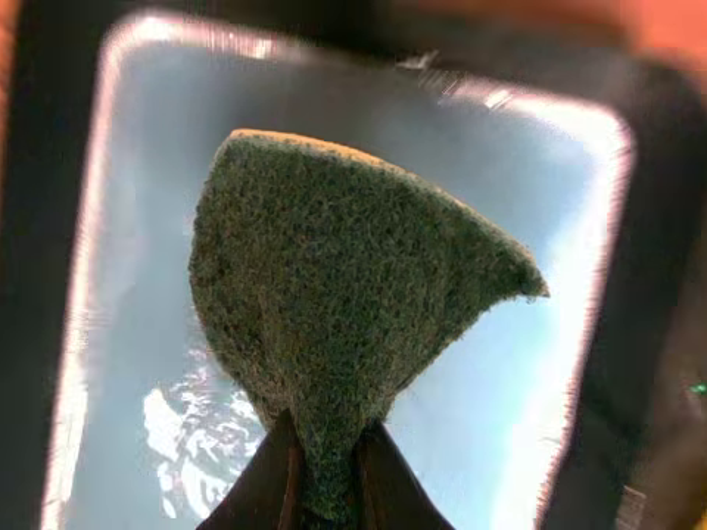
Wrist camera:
**Question:** What is the distance between the camera and the sponge at [339, 280]? No need to be exact.
**Answer:** 3 inches.

**Question:** What is the distance between the camera and the surface at [657, 474]? No need to be exact.
**Answer:** 7 inches.

**Question:** What is the distance between the camera and the surface at [240, 455]? No need to be exact.
**Answer:** 6 inches.

